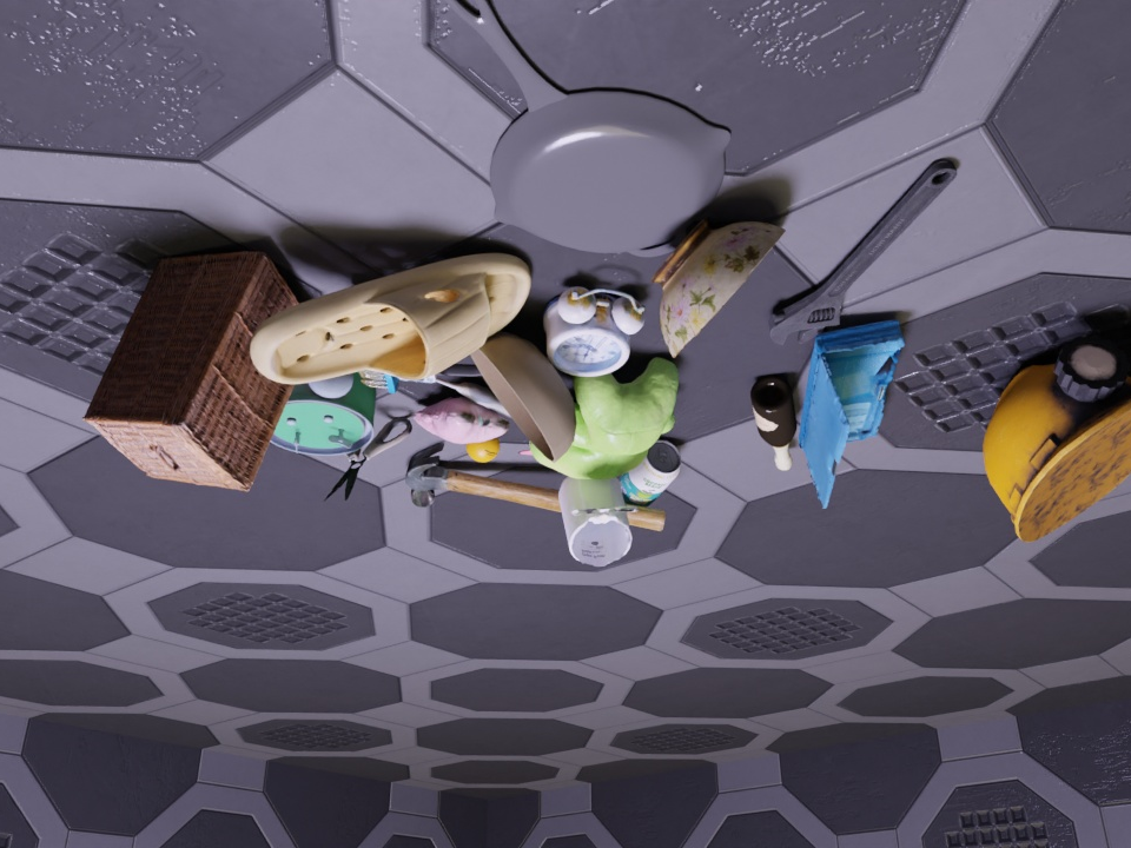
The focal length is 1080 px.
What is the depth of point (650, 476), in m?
1.319
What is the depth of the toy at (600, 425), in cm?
119.5
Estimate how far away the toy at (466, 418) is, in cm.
121.4
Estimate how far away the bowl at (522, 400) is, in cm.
109.1
